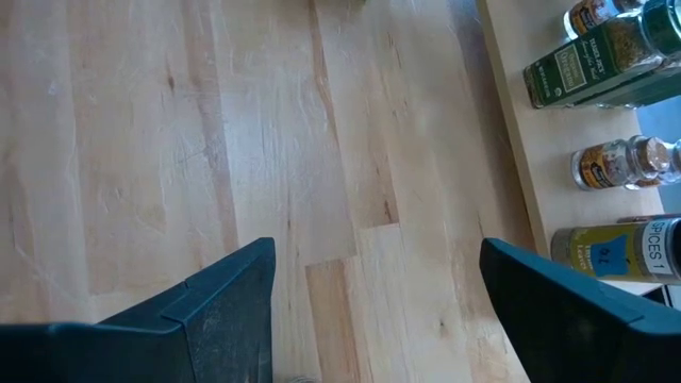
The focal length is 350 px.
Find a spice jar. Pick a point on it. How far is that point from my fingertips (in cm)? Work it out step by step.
Where the fingertips would meet: at (379, 250), depth ~ 10.9 cm
Spice jar: at (618, 163), depth ~ 29.2 cm
Forward = object depth - fingertip depth = 29.2 - 10.9 = 18.3 cm
Right of the fingertips ~ 22.2 cm
Down from the fingertips ~ -4.3 cm
Total distance = sqrt(forward**2 + right**2 + down**2) = sqrt(18.3**2 + 22.2**2 + (-4.3)**2) = 29.1 cm
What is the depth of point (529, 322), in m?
0.082
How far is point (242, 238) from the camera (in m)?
0.237
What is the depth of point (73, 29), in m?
0.219
